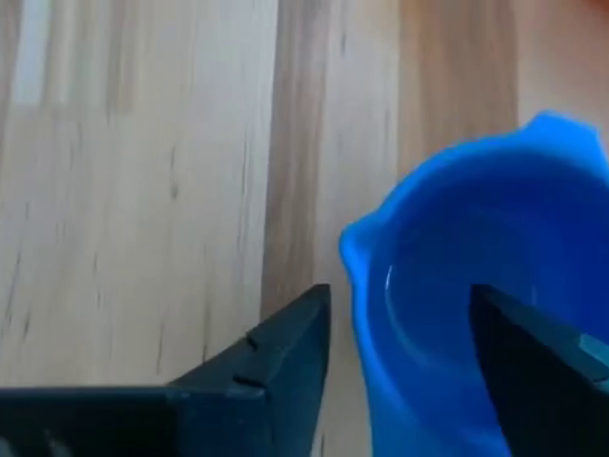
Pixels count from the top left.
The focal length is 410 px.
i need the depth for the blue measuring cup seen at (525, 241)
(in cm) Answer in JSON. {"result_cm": 13.1}
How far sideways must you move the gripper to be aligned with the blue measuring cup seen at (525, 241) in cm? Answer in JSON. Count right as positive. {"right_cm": 4.0}
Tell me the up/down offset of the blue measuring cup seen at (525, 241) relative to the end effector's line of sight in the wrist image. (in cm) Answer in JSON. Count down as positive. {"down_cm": -0.6}
